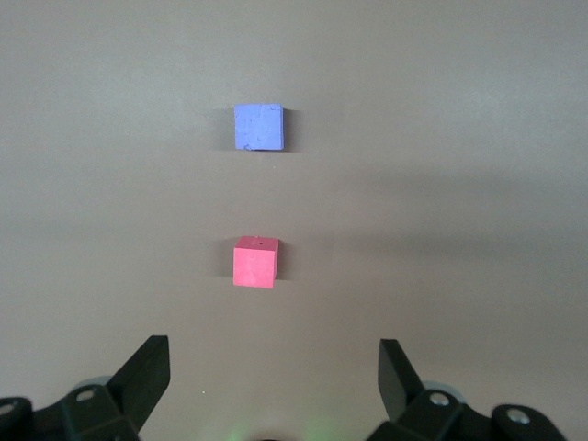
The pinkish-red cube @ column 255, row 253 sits 518 millimetres from the camera.
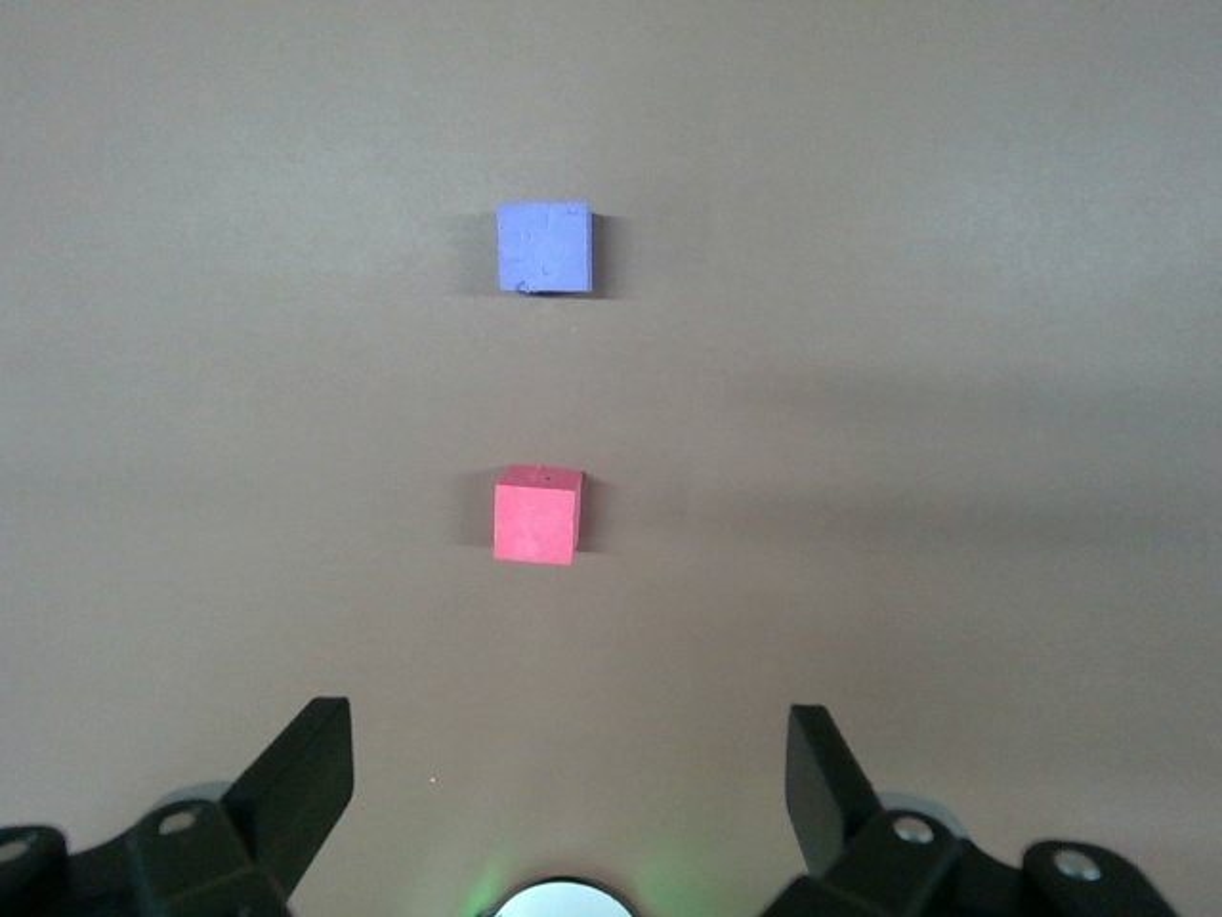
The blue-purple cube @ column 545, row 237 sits 507 millimetres from the camera.
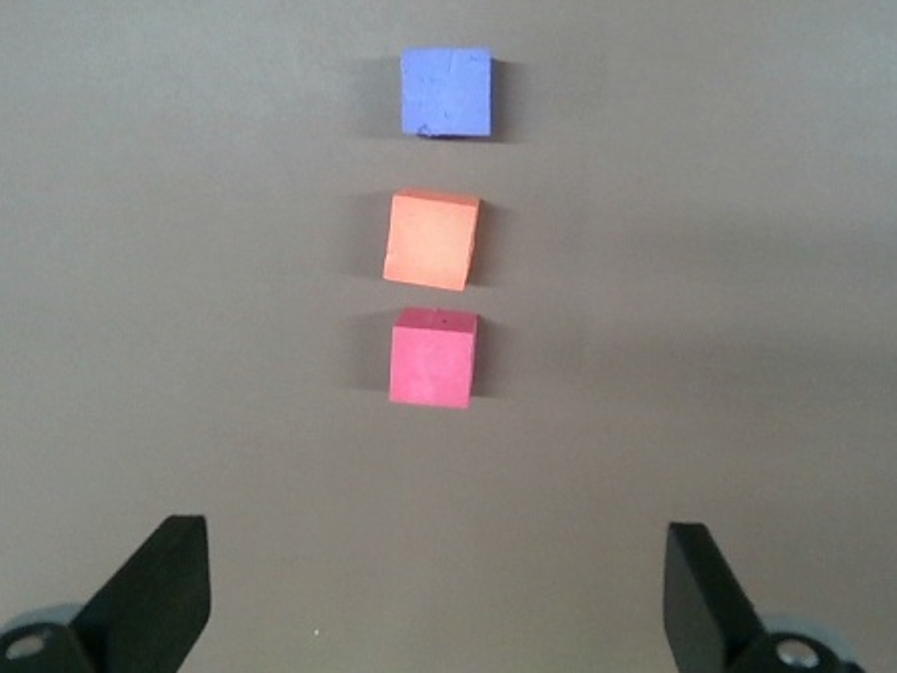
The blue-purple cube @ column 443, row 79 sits 541 millimetres from the camera.
